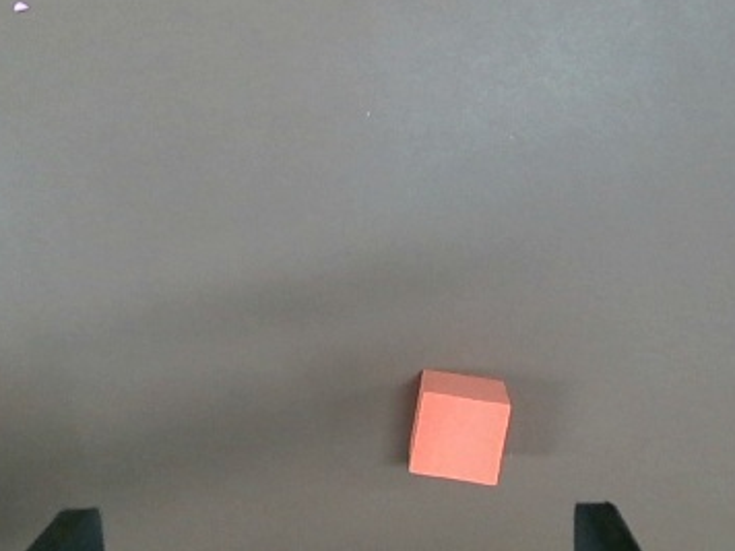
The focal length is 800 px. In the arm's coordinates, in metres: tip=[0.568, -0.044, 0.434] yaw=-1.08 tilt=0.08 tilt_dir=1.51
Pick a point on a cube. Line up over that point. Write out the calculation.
Cube: at (461, 422)
Spot straight below the gripper: (415, 260)
Offset right in the picture ≈ 0.032 m
Offset up in the picture ≈ -0.106 m
Picture right, in the arm's axes = (cos(yaw), sin(yaw)) = (cos(-1.08), sin(-1.08)) = (0.471, -0.882)
Picture up, in the arm's axes = (-sin(yaw), cos(yaw)) = (0.882, 0.471)
Move = offset right × picture right + offset up × picture up = 0.032 × (0.471, -0.882) + (-0.106) × (0.882, 0.471) = (-0.078, -0.078) m
New position = tip + move = (0.568, -0.044) + (-0.078, -0.078) = (0.490, -0.122) m
Length of the move = √((-0.078)² + (-0.078)²) = 0.110 m
Lined up to begin with (within 0.02 m)? 0.110 ≥ 0.02, so no
